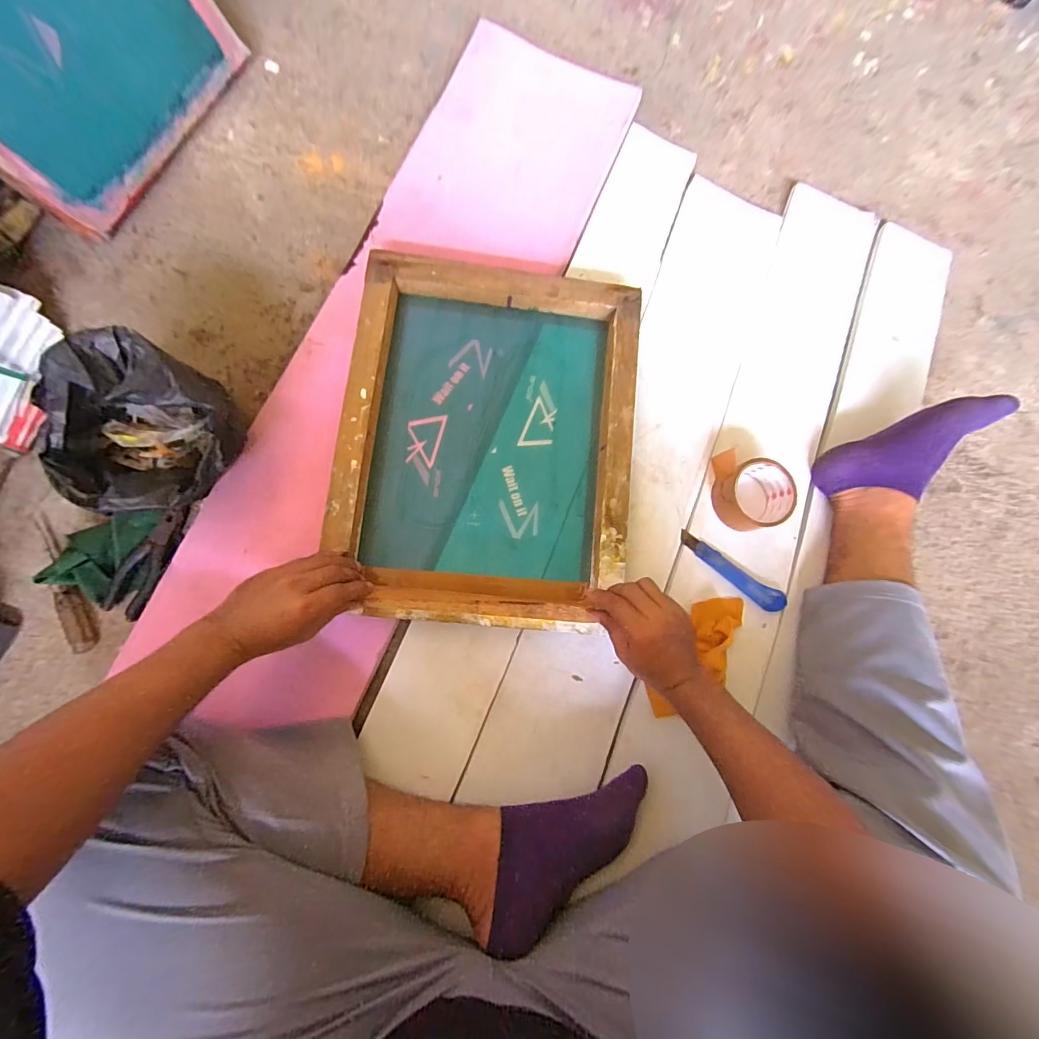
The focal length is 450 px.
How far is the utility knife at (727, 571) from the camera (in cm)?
61.1
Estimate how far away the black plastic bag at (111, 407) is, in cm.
49.7
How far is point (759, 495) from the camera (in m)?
0.586
